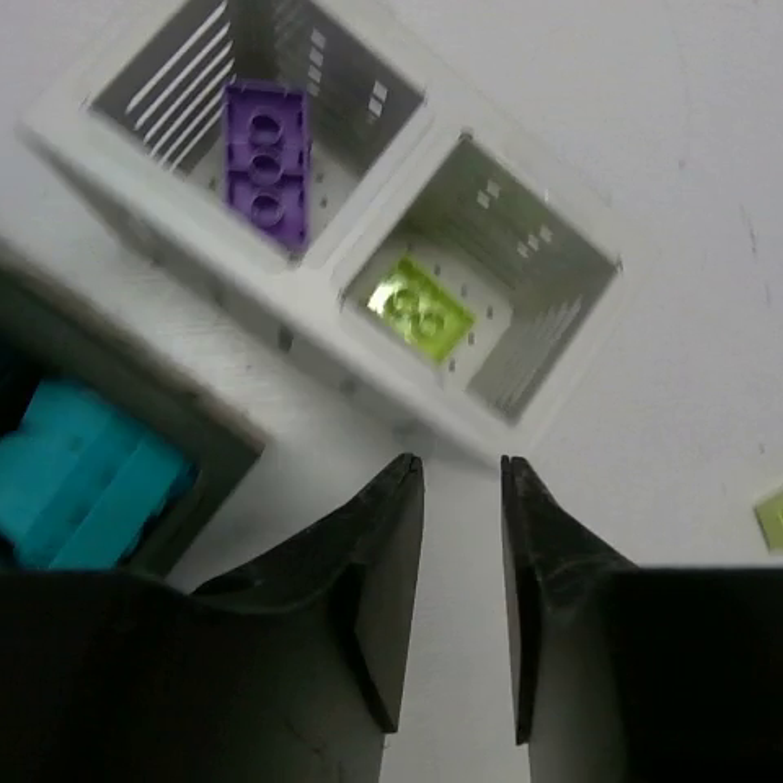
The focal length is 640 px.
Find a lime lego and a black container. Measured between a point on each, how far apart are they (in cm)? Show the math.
Lime lego: at (418, 312), depth ≈ 32.4 cm
Black container: at (155, 384), depth ≈ 19.2 cm
Difference in the image plane ≈ 7.6 cm
Depth difference = 32.4 − 19.2 = 13.2 cm
Straight-line distance = √(difference in the image plane² + depth difference²) = √(7.6² + 13.2²) = 15.2 cm
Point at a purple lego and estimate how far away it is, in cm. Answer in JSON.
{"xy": [265, 155], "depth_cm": 25.3}
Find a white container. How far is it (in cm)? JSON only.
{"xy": [325, 349], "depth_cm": 21.1}
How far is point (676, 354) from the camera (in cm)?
39.3
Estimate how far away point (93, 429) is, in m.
0.246
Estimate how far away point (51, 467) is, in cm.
24.4
